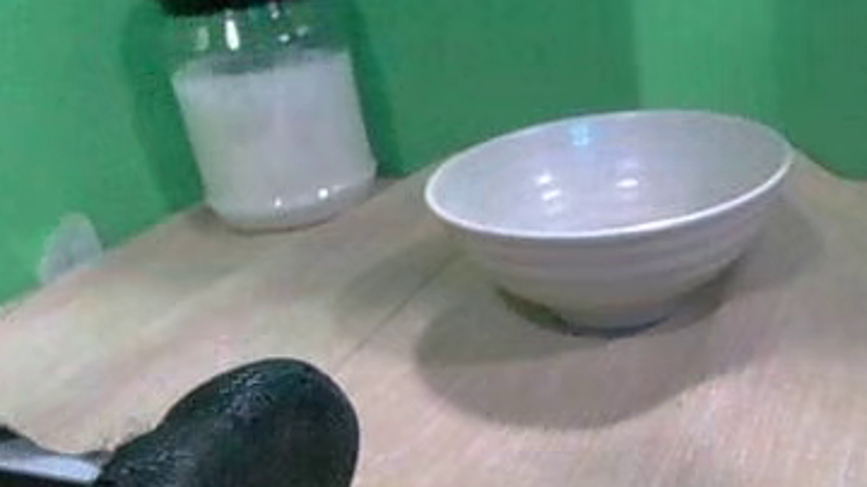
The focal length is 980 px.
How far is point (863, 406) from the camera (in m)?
0.347
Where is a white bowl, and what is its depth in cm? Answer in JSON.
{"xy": [610, 206], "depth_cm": 46.8}
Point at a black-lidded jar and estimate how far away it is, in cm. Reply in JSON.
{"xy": [270, 80], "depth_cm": 54.4}
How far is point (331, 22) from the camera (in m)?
0.575
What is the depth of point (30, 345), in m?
0.479
